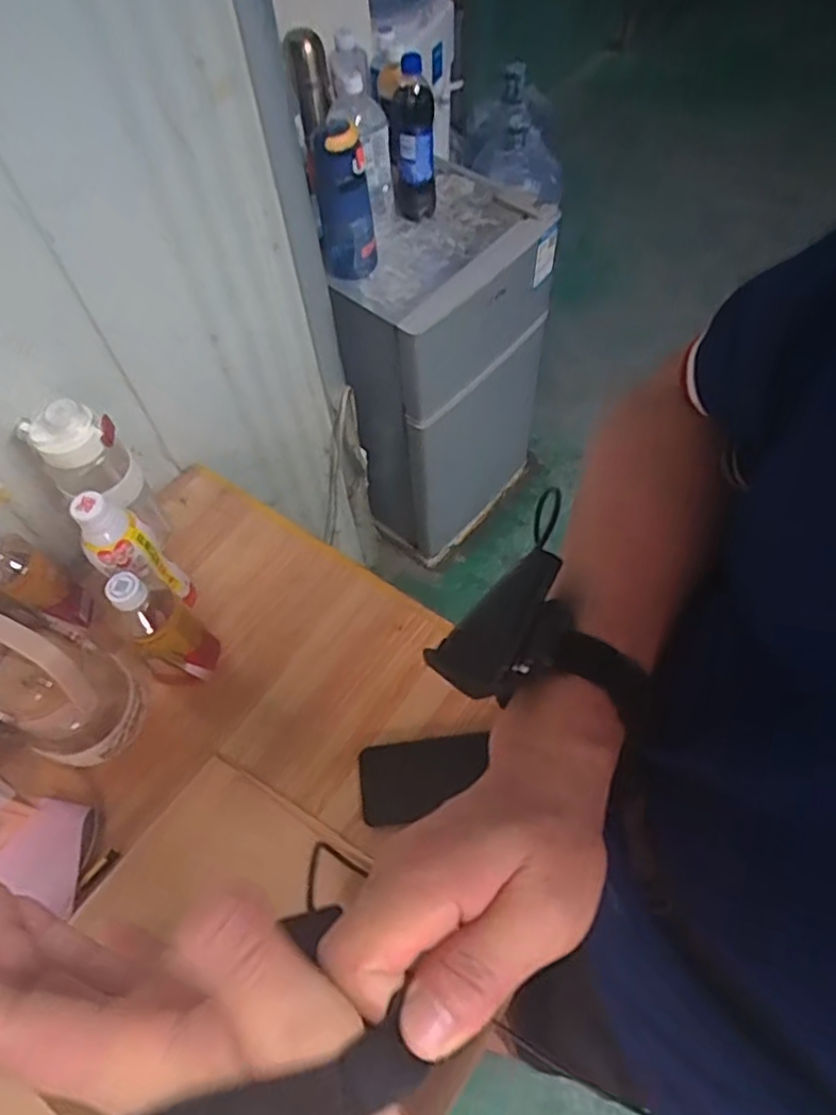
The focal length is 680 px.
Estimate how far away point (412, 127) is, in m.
1.091
